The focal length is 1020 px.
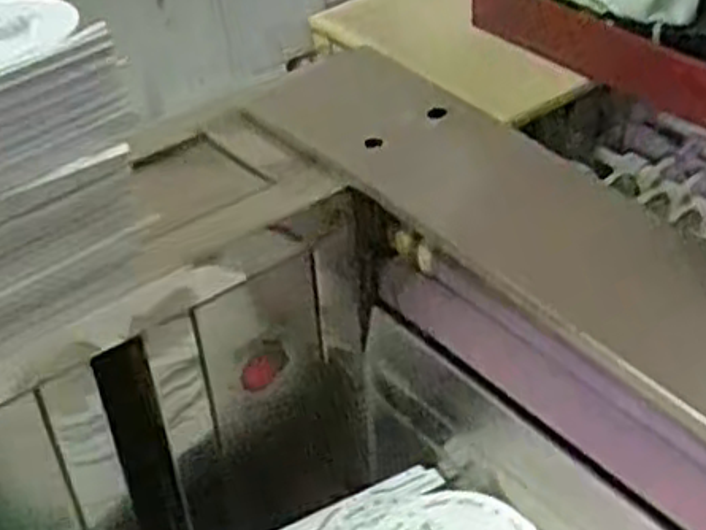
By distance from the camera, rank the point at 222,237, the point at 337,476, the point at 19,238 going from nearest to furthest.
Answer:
the point at 19,238 → the point at 222,237 → the point at 337,476

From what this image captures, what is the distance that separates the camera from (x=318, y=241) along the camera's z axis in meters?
0.600

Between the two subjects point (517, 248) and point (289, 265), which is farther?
point (517, 248)

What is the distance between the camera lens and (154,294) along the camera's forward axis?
533 mm

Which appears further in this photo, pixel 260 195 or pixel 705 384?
pixel 705 384

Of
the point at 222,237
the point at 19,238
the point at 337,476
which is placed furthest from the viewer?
the point at 337,476

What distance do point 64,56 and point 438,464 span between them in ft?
1.214

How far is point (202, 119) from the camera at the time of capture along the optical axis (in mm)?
683

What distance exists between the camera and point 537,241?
0.656 m

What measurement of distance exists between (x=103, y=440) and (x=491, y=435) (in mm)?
255

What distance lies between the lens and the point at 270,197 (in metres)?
0.575

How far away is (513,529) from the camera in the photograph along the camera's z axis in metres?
0.588

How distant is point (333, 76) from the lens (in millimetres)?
682

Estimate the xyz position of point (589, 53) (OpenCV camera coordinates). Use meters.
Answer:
(0.174, -0.155, 0.752)

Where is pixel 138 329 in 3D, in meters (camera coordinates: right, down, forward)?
(-0.113, 0.034, 0.538)

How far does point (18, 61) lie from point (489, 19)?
0.383m

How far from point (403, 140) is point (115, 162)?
21.3cm

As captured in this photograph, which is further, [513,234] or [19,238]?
[513,234]

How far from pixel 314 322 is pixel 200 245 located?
4.01 inches

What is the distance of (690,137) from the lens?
0.706 meters

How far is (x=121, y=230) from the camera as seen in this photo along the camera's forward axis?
0.480m

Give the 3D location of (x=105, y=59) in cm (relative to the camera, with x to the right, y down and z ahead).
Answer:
(-10.4, -8.6, 43.2)

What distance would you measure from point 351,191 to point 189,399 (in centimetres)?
21.1
